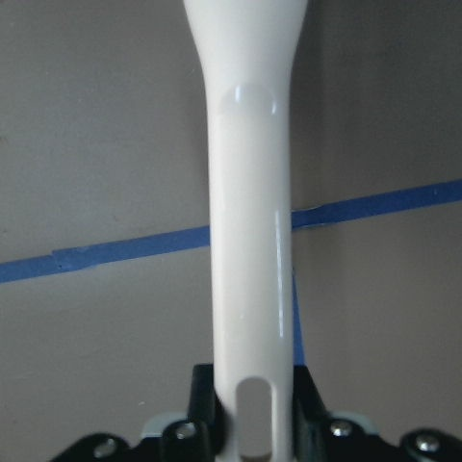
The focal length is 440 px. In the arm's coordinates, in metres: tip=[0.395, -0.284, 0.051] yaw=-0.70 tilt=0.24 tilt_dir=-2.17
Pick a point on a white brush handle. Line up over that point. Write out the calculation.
White brush handle: at (246, 38)
Where the gripper would land: (251, 395)
Error right in the picture ≈ -0.003 m
Error up in the picture ≈ 0.118 m
Picture right, in the arm's axes = (cos(yaw), sin(yaw)) = (cos(-0.70), sin(-0.70)) = (0.765, -0.644)
Picture up, in the arm's axes = (-sin(yaw), cos(yaw)) = (0.644, 0.765)
Move = error right × picture right + error up × picture up = -0.003 × (0.765, -0.644) + 0.118 × (0.644, 0.765) = (0.074, 0.092) m
Target = tip + move = (0.395, -0.284) + (0.074, 0.092) = (0.469, -0.192) m
Distance to move = √(0.074² + 0.092²) = 0.118 m
Lined up before the move (within 0.02 m)? 0.118 ≥ 0.02, so no
